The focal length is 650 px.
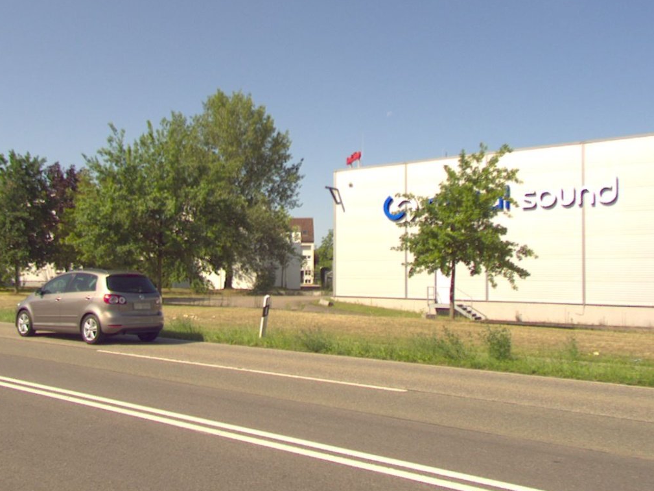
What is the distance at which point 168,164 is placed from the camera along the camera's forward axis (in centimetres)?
2800

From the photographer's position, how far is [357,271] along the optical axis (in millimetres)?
43080

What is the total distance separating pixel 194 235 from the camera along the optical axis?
28080mm

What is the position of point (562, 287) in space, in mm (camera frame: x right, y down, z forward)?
(12242, 2194, 36429)

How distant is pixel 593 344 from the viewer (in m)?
15.0

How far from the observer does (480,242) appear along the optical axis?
21321 millimetres

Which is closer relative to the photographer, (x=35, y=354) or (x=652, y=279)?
(x=35, y=354)

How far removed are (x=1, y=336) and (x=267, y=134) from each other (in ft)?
139

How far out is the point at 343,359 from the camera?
12100 millimetres

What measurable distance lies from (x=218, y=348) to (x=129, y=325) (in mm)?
1954

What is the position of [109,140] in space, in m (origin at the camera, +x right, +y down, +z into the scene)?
(-9.32, -4.37, 26.69)

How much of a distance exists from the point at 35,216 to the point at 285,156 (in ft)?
89.7

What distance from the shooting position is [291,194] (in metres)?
56.6

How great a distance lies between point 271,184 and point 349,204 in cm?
1269

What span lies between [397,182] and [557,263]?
34.5ft

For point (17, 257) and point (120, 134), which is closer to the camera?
point (120, 134)

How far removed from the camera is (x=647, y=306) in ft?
112

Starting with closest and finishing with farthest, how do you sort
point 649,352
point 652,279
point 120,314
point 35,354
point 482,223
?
point 35,354 → point 120,314 → point 649,352 → point 482,223 → point 652,279

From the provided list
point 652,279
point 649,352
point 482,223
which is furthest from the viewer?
point 652,279

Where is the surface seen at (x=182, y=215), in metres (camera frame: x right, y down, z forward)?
(-6.90, -1.41, 30.04)

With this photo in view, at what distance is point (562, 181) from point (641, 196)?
371 cm

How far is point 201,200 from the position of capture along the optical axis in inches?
1081

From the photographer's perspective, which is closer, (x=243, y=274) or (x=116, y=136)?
(x=116, y=136)
